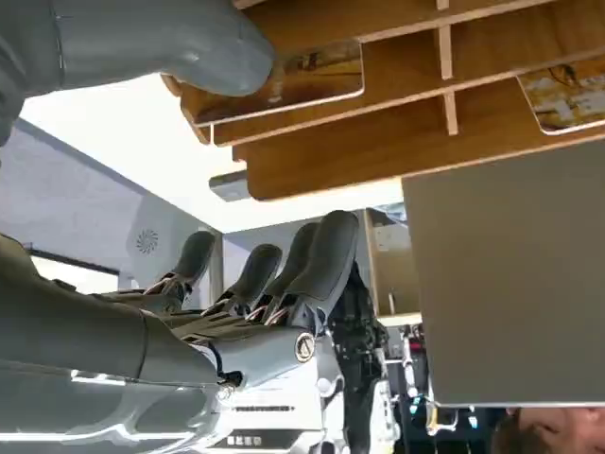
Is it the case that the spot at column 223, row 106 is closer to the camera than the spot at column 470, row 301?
Yes.

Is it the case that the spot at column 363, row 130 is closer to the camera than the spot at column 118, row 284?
Yes.

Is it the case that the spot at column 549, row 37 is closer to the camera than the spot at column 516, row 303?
Yes.

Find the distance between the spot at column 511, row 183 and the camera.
Roughly 319 mm.

